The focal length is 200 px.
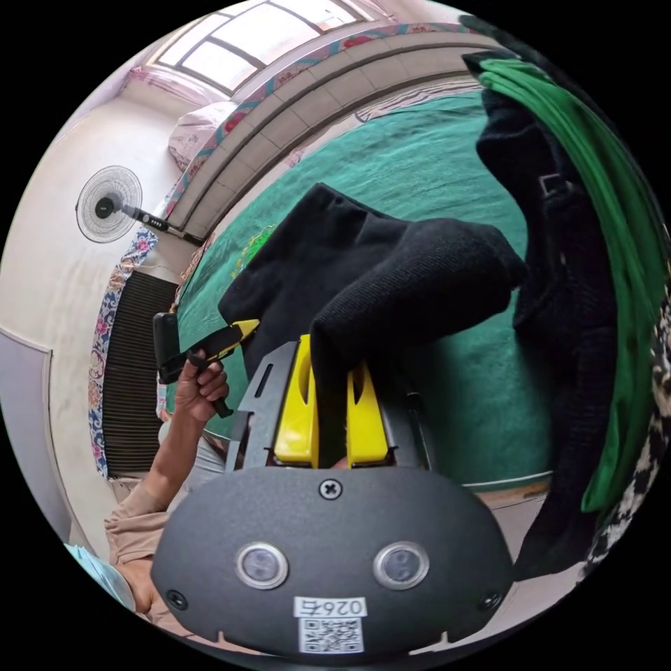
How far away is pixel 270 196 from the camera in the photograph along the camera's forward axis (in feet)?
3.78

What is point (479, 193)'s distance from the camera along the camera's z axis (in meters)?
0.41

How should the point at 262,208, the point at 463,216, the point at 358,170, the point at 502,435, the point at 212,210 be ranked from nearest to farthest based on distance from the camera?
the point at 502,435 < the point at 463,216 < the point at 358,170 < the point at 262,208 < the point at 212,210

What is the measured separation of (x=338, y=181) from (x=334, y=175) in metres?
0.09

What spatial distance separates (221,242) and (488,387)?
6.937 feet

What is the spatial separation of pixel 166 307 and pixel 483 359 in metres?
3.83

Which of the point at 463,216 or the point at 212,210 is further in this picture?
the point at 212,210

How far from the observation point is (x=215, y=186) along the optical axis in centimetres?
228.1

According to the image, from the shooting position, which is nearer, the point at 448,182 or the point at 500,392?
the point at 500,392

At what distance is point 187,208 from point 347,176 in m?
3.66

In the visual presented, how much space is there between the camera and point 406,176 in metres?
0.57

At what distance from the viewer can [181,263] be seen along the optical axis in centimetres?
289.6

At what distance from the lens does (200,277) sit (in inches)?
69.16

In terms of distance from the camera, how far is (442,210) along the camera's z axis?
1.566ft

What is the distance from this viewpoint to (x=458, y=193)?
0.45 m

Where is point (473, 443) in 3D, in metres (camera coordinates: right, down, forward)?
(0.306, 0.222, 0.340)

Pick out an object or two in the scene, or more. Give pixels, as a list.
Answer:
- pants (391, 279)
- bedspread (426, 161)
- green garment (619, 203)
- fan (107, 205)

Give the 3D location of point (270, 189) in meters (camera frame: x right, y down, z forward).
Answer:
(-0.491, -1.159, 1.177)
